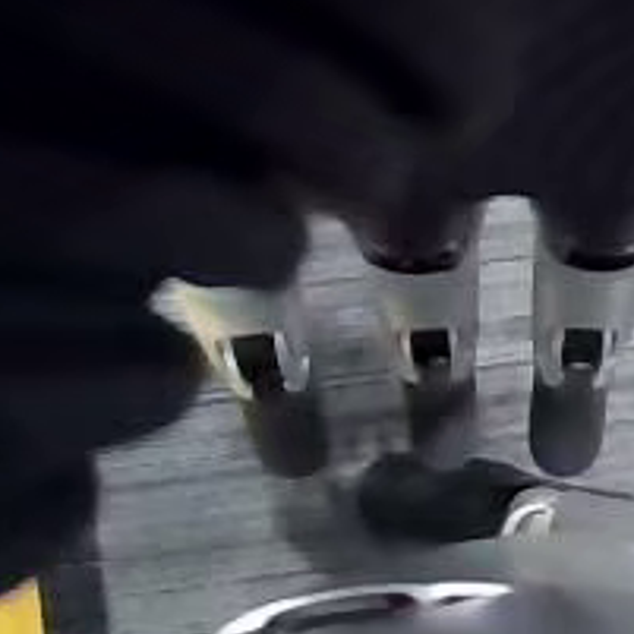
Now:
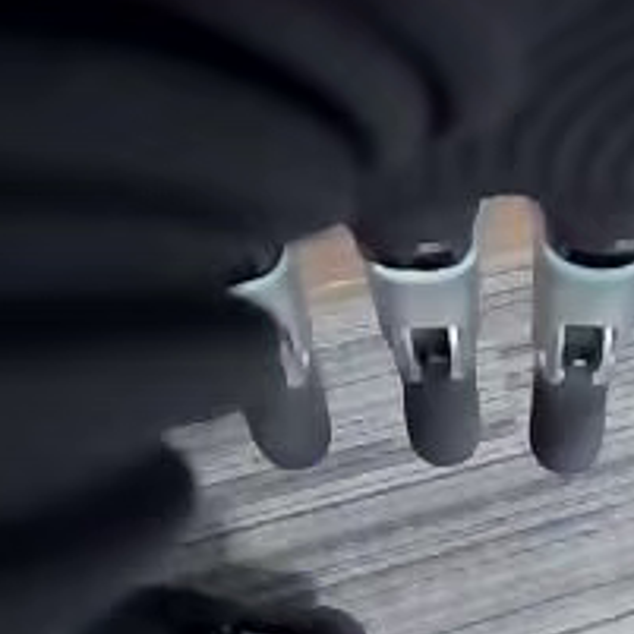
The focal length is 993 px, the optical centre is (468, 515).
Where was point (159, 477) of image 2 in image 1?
on the gripper
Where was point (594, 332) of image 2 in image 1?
on the gripper
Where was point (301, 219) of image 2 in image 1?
on the gripper
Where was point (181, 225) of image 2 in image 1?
on the gripper
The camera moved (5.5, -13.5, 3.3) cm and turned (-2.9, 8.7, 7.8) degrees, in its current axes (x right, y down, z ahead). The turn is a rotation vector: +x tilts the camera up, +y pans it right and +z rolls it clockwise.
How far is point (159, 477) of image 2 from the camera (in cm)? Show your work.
Same point in image 1: it moves with the camera, so can't triangulate
Depth ≈ 7.8 cm
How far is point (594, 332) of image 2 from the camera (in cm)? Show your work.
Same point in image 1: it moves with the camera, so can't triangulate
Depth ≈ 17.2 cm
